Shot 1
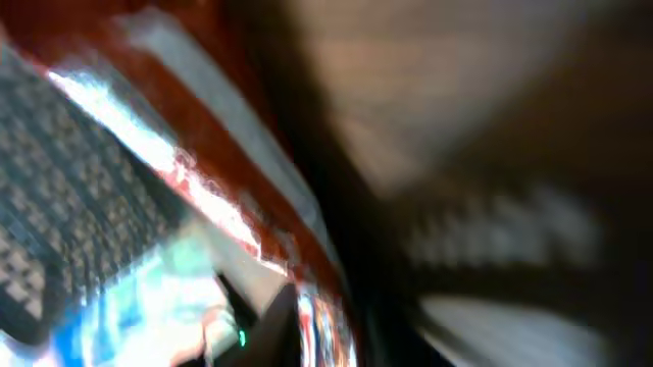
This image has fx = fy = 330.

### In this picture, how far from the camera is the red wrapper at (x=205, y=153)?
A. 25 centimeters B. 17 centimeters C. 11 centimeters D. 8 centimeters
D

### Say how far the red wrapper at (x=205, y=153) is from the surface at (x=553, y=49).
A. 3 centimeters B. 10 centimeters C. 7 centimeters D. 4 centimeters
C

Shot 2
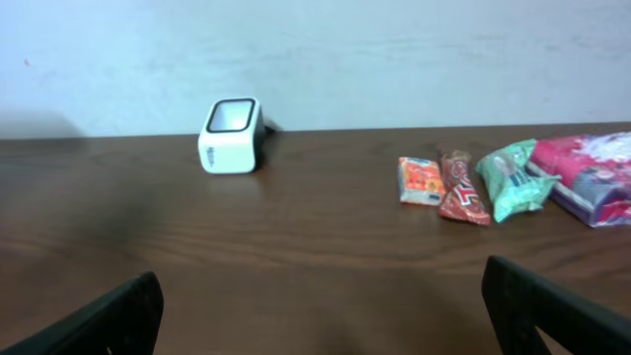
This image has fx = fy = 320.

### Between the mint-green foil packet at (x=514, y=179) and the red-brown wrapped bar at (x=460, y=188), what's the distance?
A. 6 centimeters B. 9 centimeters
A

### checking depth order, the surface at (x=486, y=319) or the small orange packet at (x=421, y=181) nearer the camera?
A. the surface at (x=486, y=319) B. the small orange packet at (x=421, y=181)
A

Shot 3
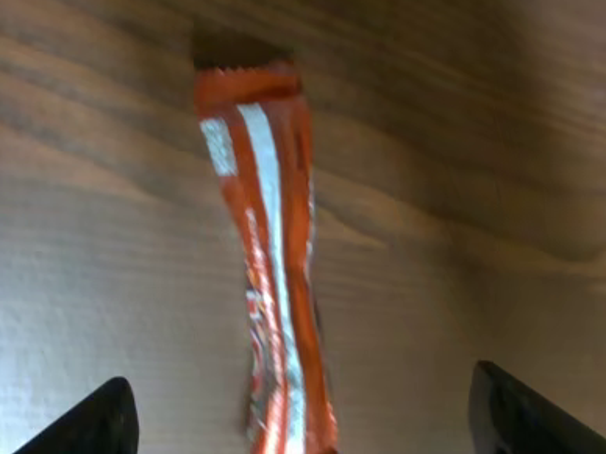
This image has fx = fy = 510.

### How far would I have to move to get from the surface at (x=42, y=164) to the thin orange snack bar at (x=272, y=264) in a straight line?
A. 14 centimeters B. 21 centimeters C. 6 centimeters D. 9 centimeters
D

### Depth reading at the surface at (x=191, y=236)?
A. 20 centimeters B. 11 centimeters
A

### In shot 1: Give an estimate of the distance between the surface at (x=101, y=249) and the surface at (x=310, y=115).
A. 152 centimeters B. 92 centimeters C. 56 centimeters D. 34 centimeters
C

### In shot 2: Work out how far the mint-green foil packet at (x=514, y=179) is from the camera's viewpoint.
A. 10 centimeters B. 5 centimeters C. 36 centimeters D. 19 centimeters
C

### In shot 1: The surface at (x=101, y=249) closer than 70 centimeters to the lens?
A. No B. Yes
B

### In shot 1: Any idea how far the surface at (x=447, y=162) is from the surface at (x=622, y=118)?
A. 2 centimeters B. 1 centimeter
A

